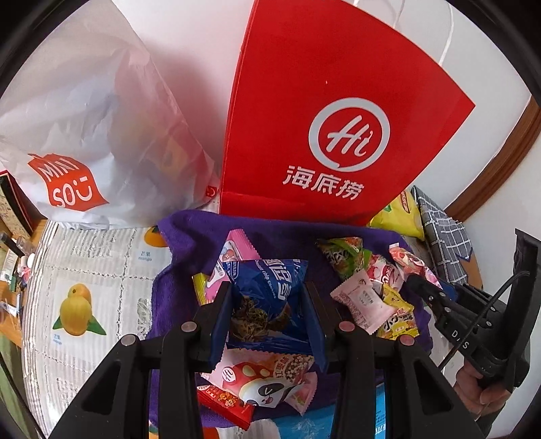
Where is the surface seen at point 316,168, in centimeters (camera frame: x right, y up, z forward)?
(5.2, 6.9, 20.4)

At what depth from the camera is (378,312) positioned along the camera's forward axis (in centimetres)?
21.2

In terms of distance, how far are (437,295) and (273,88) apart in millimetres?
228

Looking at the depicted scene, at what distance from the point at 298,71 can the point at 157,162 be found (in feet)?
0.47

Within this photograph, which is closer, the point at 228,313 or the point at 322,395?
the point at 228,313

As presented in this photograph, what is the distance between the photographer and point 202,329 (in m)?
0.08

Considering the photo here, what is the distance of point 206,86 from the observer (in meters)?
0.20

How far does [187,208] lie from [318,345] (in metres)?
0.22

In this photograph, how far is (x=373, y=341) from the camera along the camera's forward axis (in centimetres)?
7.1

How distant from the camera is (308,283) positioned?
11.3cm

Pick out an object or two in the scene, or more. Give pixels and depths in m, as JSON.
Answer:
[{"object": "green packet", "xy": [342, 253], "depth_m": 0.244}, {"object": "red packet", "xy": [227, 402], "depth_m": 0.124}, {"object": "blue cookie packet", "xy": [271, 287], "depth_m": 0.115}, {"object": "purple cloth", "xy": [189, 243], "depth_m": 0.195}]

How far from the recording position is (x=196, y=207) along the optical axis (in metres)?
0.27

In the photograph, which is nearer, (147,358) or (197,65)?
(147,358)

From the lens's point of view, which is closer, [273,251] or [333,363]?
[333,363]

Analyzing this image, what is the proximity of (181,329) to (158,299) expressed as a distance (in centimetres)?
11.5

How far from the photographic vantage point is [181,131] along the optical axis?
18.5cm

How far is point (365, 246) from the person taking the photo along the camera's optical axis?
28.6 cm

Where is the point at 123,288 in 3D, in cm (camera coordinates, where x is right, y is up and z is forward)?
(-15.9, -6.0, 18.7)
